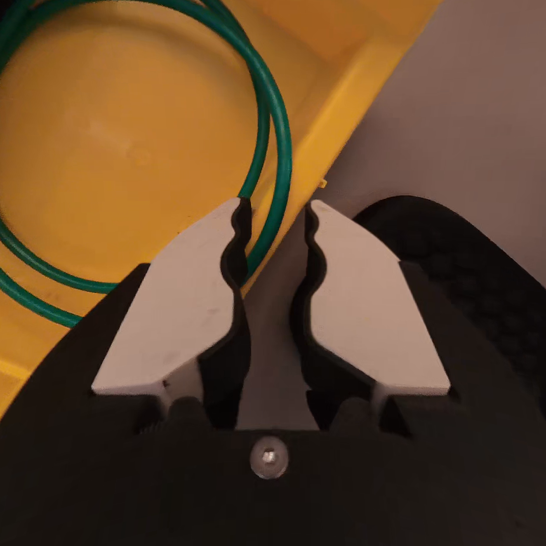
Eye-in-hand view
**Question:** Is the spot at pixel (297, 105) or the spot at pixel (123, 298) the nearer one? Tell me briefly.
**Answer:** The spot at pixel (123, 298) sits closer.

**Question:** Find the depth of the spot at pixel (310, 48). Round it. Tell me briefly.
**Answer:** It's 15 cm away.

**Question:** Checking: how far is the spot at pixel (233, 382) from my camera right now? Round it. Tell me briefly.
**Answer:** Depth: 8 cm.

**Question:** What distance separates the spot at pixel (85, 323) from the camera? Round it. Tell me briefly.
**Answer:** About 8 cm.

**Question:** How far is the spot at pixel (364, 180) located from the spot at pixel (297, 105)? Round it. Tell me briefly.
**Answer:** Somewhere around 6 cm.

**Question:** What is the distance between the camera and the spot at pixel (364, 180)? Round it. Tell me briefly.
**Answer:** Maybe 18 cm.

